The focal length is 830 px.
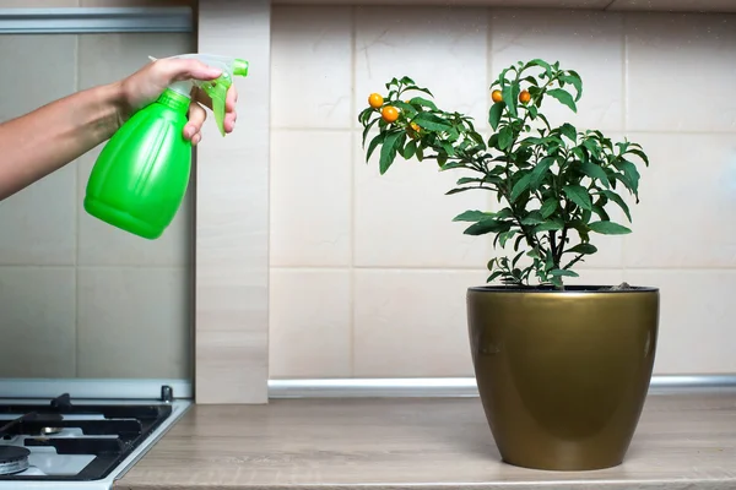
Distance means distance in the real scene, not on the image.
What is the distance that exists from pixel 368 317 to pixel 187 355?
286 millimetres

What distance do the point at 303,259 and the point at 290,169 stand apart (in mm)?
142

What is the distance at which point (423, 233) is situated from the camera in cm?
131

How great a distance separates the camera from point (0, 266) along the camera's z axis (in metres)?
1.29

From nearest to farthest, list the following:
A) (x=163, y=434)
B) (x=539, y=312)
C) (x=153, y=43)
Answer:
1. (x=539, y=312)
2. (x=163, y=434)
3. (x=153, y=43)

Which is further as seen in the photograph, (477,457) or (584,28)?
(584,28)

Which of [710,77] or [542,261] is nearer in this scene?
[542,261]

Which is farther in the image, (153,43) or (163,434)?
(153,43)

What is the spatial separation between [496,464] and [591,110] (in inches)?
27.2

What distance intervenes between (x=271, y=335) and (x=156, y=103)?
0.60 meters

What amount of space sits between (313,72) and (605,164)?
588mm

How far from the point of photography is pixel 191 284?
129 centimetres

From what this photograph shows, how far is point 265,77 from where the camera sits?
4.04 ft

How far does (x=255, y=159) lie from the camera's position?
1229 mm

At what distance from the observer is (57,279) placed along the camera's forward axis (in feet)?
4.24

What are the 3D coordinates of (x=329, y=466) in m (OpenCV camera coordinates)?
(-0.04, 0.22, 0.83)

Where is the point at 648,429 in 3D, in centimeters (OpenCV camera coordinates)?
(34, 22, 101)

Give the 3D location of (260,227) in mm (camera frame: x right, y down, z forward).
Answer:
(-158, -26, 1227)

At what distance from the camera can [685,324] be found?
133 centimetres

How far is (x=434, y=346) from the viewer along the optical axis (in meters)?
1.30

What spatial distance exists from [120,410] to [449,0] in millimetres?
771

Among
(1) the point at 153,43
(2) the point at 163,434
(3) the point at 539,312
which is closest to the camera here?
(3) the point at 539,312

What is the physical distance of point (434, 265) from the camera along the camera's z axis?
51.4 inches
